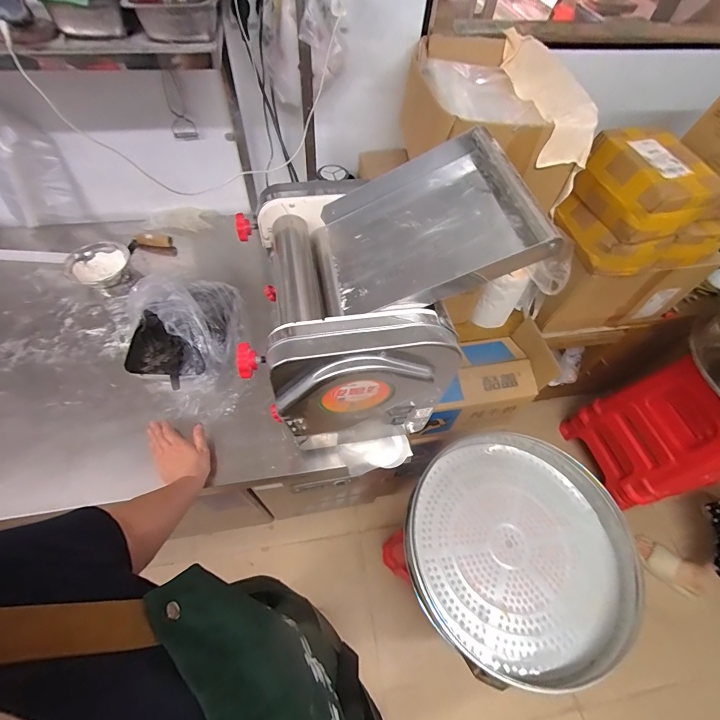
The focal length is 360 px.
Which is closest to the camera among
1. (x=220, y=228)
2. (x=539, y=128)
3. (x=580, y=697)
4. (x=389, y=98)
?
(x=539, y=128)

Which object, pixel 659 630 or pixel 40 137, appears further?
pixel 659 630

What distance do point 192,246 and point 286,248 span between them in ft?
1.891

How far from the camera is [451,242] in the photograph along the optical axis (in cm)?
49.3

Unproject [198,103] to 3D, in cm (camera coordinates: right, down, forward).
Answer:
(-35.3, -56.2, 78.9)

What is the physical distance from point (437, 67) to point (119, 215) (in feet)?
2.924

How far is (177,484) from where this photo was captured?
587mm

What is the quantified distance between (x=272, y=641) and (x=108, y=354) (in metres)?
0.741

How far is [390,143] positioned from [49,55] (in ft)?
2.301

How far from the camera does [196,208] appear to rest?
40.35 inches

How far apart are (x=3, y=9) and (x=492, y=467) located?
127.9 cm

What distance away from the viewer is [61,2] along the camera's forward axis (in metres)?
0.534

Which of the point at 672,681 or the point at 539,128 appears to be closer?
the point at 539,128

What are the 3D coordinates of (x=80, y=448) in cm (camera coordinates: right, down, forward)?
(-53.5, 17.0, 68.9)

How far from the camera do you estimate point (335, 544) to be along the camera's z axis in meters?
1.315

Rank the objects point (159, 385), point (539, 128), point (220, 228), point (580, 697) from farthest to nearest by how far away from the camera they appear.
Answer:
point (580, 697) → point (220, 228) → point (159, 385) → point (539, 128)

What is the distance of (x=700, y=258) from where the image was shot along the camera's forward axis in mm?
907

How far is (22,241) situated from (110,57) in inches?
25.16

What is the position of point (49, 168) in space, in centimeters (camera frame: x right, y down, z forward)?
(-75.7, -46.7, 87.8)

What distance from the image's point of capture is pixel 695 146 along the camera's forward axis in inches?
30.14

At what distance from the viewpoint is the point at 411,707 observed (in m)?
1.098

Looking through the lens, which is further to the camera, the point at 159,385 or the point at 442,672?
the point at 442,672

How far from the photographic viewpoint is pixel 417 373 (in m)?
0.474
